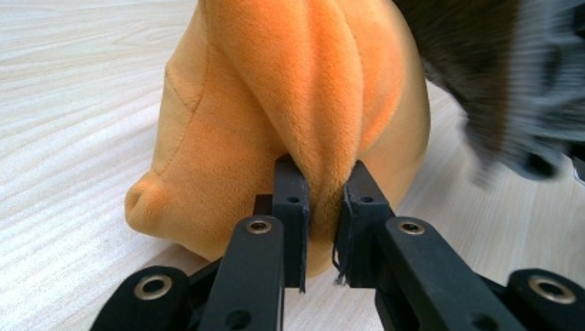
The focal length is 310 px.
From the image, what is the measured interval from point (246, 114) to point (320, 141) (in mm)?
24

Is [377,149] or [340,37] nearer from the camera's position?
[340,37]

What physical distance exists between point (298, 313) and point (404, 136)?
98 mm

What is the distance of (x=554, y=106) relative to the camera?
0.143m

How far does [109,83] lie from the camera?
0.204m

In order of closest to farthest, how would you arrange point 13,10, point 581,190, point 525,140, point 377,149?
1. point 377,149
2. point 525,140
3. point 13,10
4. point 581,190

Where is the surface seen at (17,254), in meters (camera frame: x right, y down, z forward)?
(-0.114, 0.037, 0.127)

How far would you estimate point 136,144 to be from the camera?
181 millimetres

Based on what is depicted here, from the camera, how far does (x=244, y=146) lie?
0.315 ft

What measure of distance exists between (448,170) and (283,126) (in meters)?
0.233

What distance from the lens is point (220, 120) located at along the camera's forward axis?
0.307ft

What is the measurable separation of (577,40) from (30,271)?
24.7 cm

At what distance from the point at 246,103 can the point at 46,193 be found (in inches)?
4.78

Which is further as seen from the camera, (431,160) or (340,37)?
(431,160)

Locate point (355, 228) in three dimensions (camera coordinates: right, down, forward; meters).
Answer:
(0.016, 0.016, 0.077)

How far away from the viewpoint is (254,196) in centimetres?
9.9

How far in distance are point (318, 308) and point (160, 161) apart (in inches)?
4.24

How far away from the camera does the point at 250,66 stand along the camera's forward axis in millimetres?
84

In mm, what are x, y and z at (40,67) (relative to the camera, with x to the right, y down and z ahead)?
(-160, -62, 193)

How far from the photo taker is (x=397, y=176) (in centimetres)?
13.4

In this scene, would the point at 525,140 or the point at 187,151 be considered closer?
the point at 187,151

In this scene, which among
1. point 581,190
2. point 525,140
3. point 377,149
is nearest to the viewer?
point 377,149

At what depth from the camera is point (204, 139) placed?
0.095m
